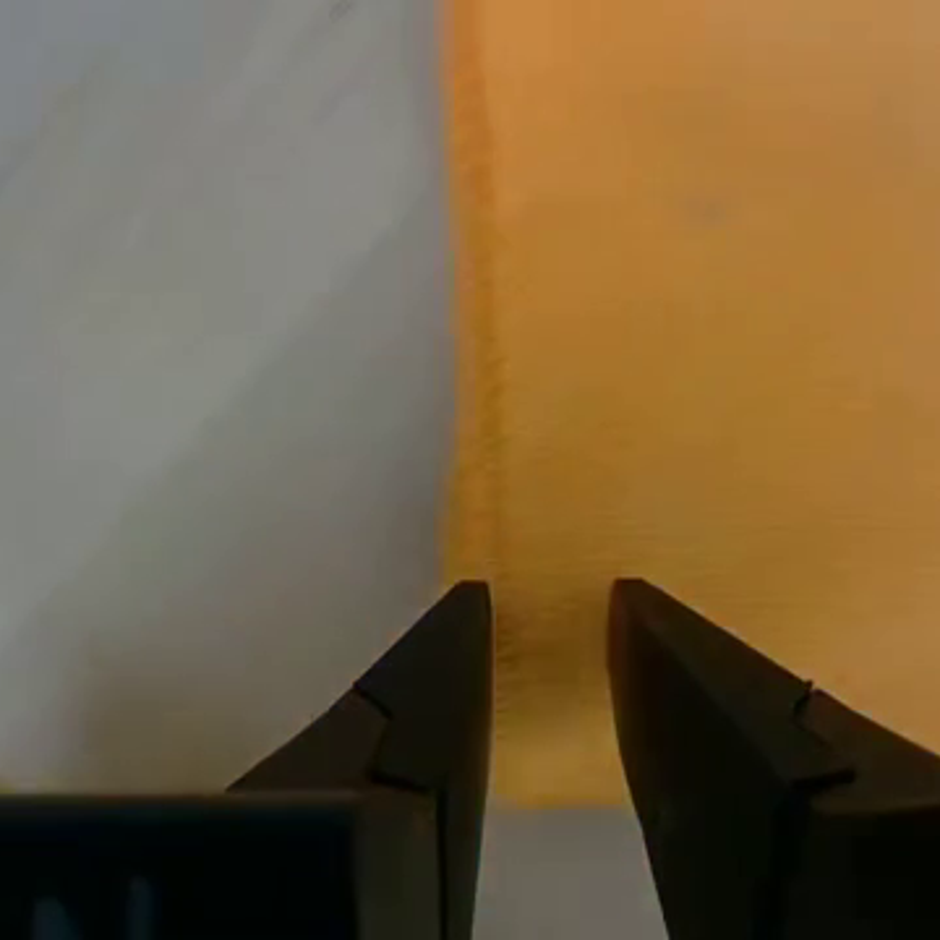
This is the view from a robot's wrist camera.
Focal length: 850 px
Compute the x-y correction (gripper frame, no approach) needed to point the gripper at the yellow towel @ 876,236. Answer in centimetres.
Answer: 4.6 cm to the right, then 4.7 cm up
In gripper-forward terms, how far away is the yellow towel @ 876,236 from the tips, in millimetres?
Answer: 22 mm
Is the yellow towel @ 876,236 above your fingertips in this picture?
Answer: yes
